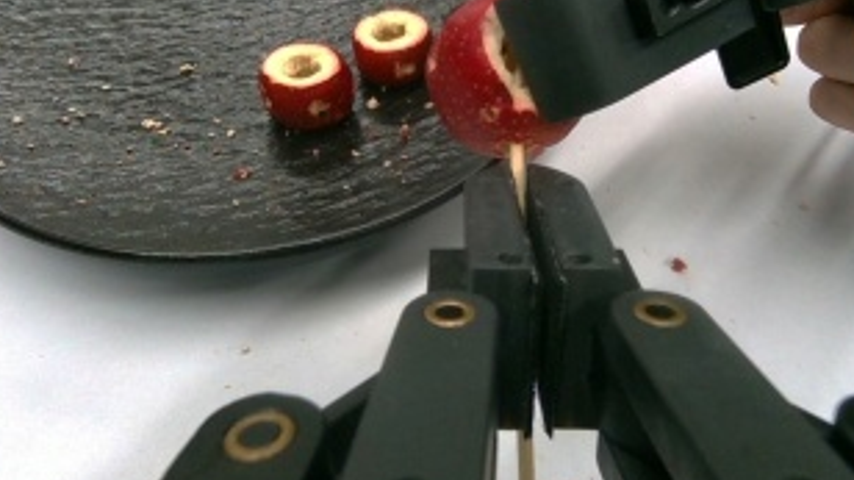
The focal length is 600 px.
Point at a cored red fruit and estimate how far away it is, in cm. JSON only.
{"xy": [303, 76], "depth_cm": 20.1}
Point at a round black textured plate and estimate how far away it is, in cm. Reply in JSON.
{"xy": [101, 134], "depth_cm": 19.1}
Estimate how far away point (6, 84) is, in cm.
19.5
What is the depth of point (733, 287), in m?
0.181
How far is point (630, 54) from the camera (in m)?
0.098
